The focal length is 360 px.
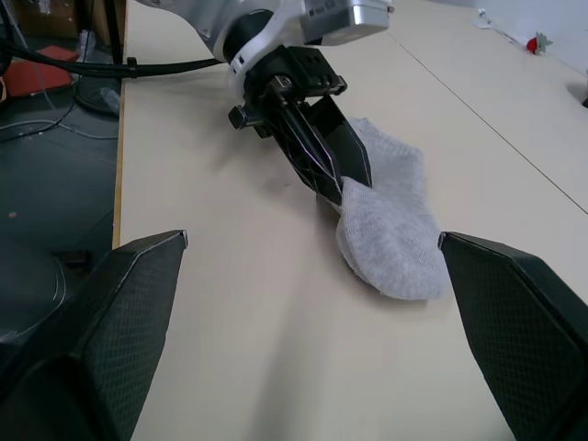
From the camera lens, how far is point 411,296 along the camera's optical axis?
0.196 metres

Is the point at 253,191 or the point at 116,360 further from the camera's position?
the point at 253,191

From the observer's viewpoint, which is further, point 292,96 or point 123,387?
point 292,96

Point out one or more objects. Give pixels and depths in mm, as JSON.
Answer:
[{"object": "socks", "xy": [391, 230], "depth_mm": 218}]

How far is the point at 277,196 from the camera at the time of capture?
240 millimetres

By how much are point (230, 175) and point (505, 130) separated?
322 millimetres

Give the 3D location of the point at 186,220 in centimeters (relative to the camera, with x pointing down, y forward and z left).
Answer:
(0.2, 21.6, 6.6)

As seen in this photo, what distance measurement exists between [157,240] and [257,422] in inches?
4.05

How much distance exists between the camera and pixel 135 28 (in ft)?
1.262

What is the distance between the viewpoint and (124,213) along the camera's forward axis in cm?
21.1

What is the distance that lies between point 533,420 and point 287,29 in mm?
214

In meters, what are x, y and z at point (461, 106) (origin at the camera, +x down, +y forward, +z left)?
(-0.130, 0.419, -0.194)

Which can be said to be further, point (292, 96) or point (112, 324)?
point (292, 96)

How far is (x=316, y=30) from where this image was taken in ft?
0.657

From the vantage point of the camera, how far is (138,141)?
10.15 inches

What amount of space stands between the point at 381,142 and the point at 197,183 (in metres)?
0.151

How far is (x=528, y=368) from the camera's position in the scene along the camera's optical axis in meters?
0.064

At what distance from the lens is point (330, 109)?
24.7 cm
